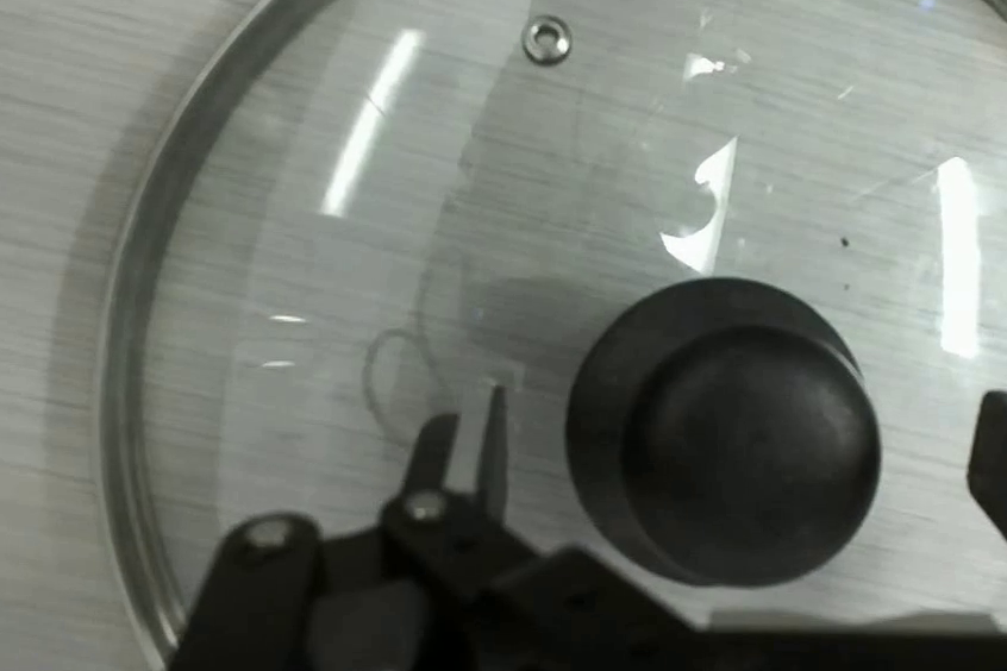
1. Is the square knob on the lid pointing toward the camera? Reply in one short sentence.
The knob does face the camera, but it is round, not square.
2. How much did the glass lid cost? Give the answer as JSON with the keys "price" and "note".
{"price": null, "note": "The photo can't show what the lid cost."}
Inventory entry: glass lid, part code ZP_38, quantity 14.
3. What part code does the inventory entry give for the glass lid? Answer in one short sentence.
The part code is ZP_38.
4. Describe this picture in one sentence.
A clear glass lid with a metal rim and a round black knob lies on a pale, streaky surface, with dark gripper parts showing at the bottom and right edges.
